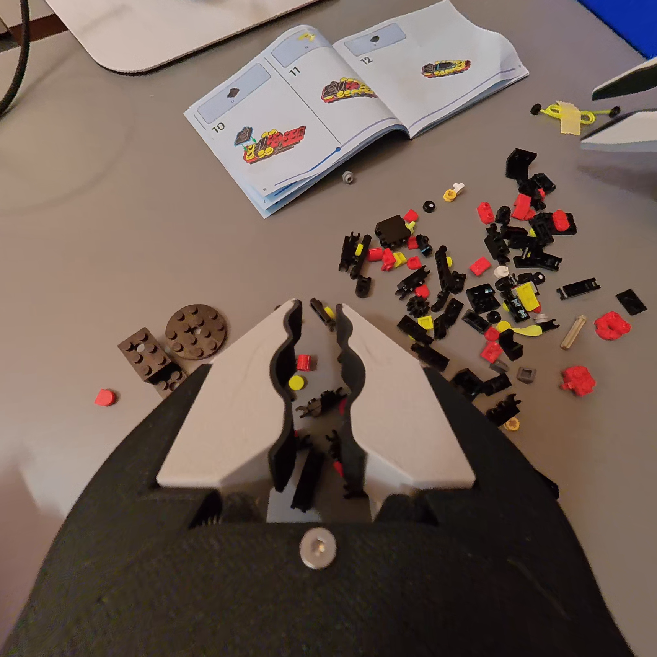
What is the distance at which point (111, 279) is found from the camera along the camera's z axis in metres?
0.18

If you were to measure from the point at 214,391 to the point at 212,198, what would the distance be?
0.16 meters

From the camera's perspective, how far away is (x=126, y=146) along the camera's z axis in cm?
20.6

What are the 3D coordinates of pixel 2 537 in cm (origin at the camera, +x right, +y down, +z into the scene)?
(-14.7, 9.4, 13.4)

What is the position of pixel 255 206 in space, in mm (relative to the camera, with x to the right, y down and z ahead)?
(-48, -79, 202)

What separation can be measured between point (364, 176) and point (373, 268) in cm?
7.1

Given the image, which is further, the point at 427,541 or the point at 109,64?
the point at 109,64

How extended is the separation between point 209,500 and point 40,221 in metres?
0.22

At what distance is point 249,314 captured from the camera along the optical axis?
0.590 ft

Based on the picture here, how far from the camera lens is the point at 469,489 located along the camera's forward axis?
0.06 meters

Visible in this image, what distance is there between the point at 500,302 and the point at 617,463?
11.0cm

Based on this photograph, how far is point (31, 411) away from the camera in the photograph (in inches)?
5.95

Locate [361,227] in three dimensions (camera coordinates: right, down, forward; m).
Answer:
(0.022, -0.066, 0.206)

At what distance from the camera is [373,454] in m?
0.07

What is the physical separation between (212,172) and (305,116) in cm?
7.2

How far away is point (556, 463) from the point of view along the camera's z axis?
0.560 feet

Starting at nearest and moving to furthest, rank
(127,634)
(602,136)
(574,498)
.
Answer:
(127,634), (574,498), (602,136)

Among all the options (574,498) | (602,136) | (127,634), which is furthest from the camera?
(602,136)

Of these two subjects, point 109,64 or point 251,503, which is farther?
point 109,64

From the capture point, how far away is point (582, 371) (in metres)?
0.18

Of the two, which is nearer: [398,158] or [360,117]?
[360,117]

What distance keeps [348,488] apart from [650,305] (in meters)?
0.23

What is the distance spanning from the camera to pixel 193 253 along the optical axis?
0.616ft
